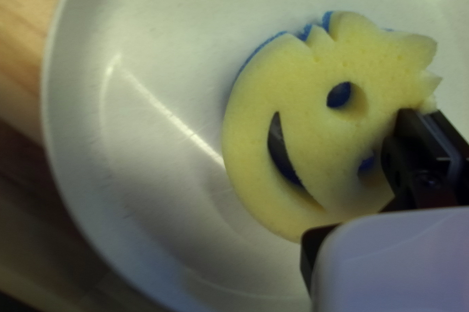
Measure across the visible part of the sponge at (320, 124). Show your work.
Real span: about 10.3 cm
Edges: (269, 230), (371, 21)
Apparent span = sqrt((371 - 269)^2 + (230 - 21)^2) = 233 px
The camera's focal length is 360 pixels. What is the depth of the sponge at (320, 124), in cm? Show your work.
Distance = focal length * real span / apparent span = 360 * 10.3 / 233 = 15.9 cm
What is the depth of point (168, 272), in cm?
20.4
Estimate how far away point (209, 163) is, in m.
0.197
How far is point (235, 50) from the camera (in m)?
0.182
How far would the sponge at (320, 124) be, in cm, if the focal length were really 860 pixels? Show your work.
Distance = focal length * real span / apparent span = 860 * 10.3 / 233 = 38.0 cm
